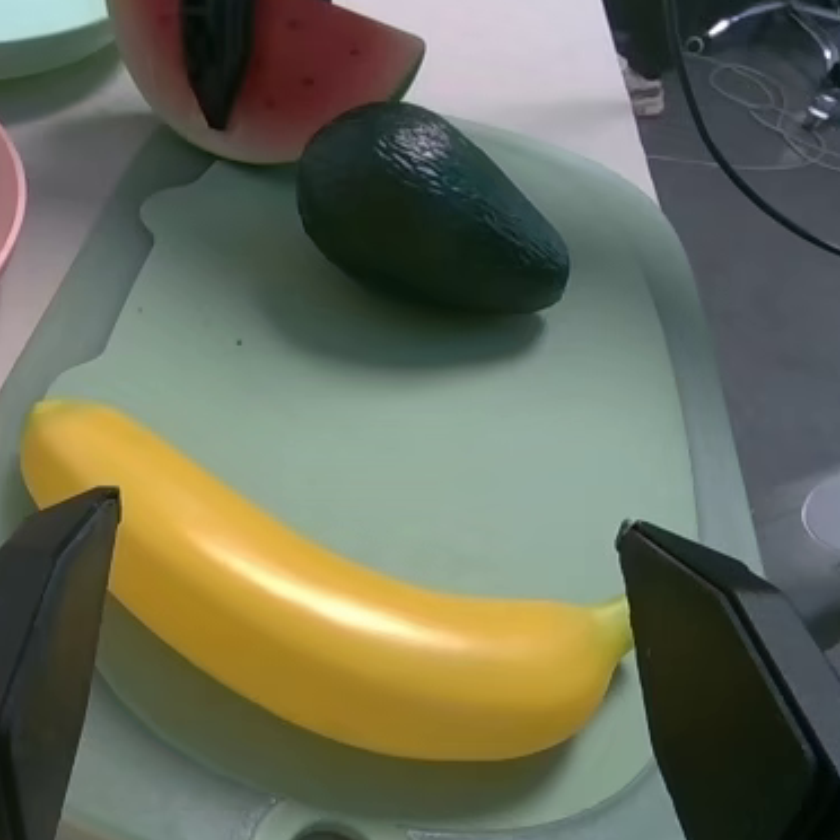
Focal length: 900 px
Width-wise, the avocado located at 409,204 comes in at 5.3cm.
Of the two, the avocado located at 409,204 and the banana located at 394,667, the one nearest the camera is the banana.
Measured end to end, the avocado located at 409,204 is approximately 8.9cm.
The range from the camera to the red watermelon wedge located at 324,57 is 29.9cm.
